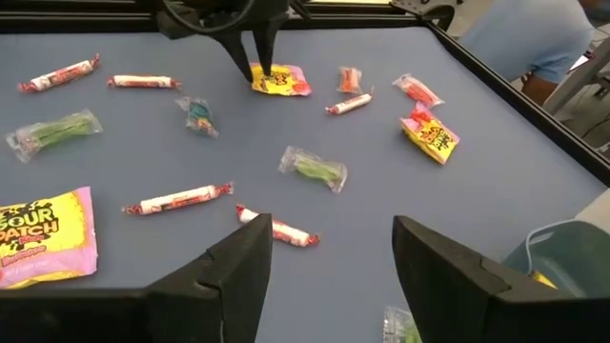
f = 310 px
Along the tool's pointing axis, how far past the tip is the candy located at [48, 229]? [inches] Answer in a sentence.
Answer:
The fingertips would draw even with the candy located at [48, 229] after a forward move of 4.1 inches.
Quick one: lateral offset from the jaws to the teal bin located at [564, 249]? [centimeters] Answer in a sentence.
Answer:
The left/right gap between the gripper fingers and the teal bin located at [564, 249] measures 23.2 centimeters right.
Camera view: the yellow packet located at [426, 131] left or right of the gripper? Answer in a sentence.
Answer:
Measured against the claw, the yellow packet located at [426, 131] lies right.
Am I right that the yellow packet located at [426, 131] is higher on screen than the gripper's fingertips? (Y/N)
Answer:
Y.
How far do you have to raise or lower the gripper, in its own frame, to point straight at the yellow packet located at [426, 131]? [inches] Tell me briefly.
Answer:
It's 1.3 inches down in the gripper's frame.
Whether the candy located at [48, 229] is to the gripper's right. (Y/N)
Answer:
N
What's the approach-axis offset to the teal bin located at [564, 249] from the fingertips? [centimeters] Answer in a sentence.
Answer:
Measured along the approach axis, the fingertips are short of the teal bin located at [564, 249] by 15.1 centimeters.
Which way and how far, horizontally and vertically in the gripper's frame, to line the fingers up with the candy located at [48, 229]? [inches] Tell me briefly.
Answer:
It's 8.1 inches left and 2.5 inches down.
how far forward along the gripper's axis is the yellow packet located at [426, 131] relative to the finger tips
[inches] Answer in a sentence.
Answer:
Ignoring sideways offset, the yellow packet located at [426, 131] is ahead of the fingertips along the approach axis by 11.5 inches.
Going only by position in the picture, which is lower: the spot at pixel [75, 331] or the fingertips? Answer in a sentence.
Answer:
The spot at pixel [75, 331] is lower in the picture.
